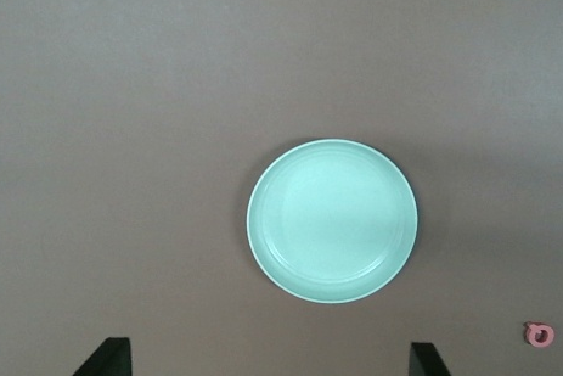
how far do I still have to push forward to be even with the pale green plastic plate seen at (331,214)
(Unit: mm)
408
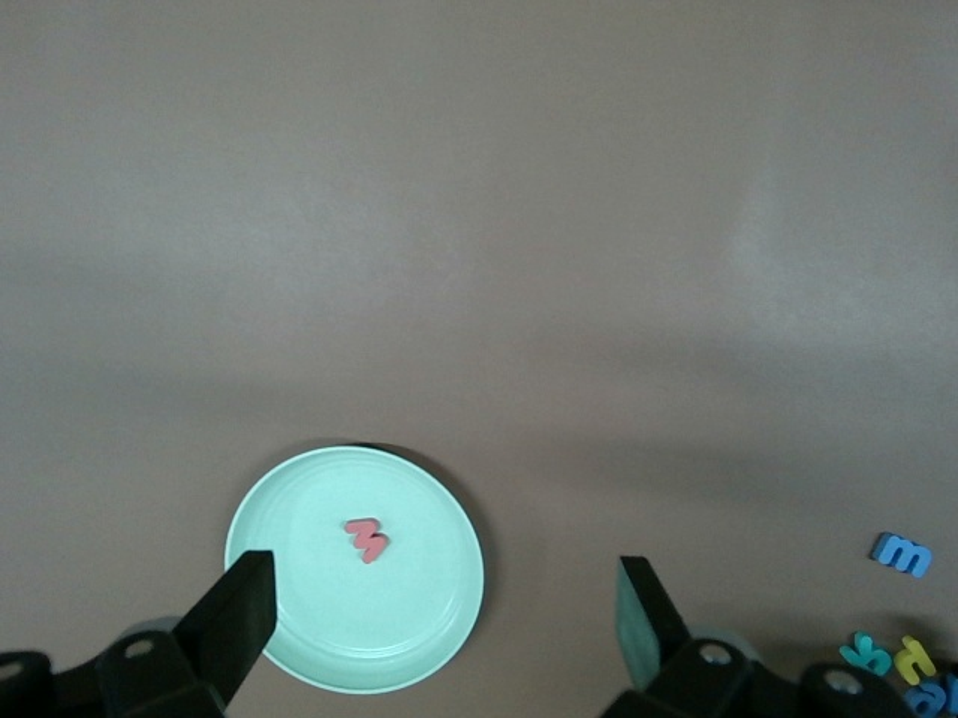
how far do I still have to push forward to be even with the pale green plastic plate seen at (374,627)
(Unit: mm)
287
